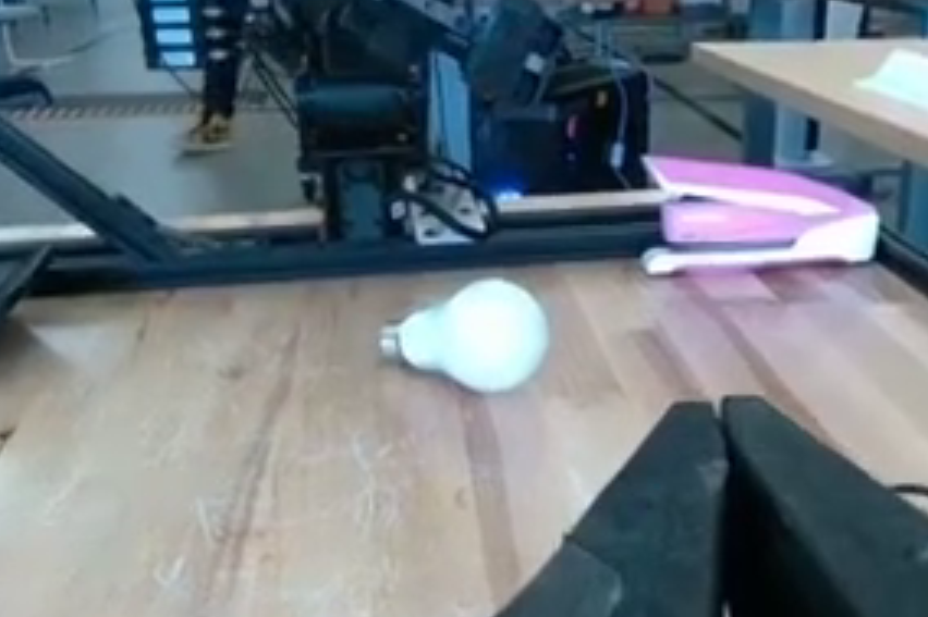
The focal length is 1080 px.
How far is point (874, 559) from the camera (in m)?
0.073
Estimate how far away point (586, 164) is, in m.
2.652
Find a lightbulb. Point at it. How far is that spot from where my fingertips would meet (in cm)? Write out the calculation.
Where the fingertips would meet: pixel (712, 461), depth ~ 10.9 cm
Lightbulb: pixel (472, 341), depth ~ 56.0 cm
Ahead = object depth - fingertip depth = 56.0 - 10.9 = 45.1 cm
Right of the fingertips ~ -8.1 cm
Down from the fingertips ~ 1.4 cm
Total distance = sqrt(ahead**2 + right**2 + down**2) = sqrt(45.1**2 + (-8.1)**2 + 1.4**2) = 45.8 cm
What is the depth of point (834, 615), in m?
0.066
